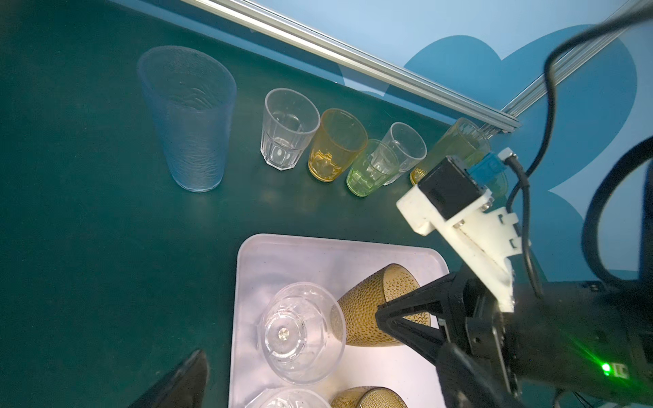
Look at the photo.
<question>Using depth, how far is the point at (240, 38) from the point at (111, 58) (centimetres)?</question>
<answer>Approximately 22.9 centimetres.</answer>
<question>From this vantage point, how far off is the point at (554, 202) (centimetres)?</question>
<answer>Roughly 60.4 centimetres from the viewpoint.</answer>
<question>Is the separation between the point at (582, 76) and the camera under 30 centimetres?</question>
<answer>no</answer>
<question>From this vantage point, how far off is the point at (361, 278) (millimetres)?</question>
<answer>Roughly 359 millimetres from the viewpoint.</answer>
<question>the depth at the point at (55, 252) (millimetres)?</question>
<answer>Looks like 230 millimetres.</answer>
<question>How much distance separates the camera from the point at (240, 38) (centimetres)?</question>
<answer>Approximately 46.8 centimetres.</answer>
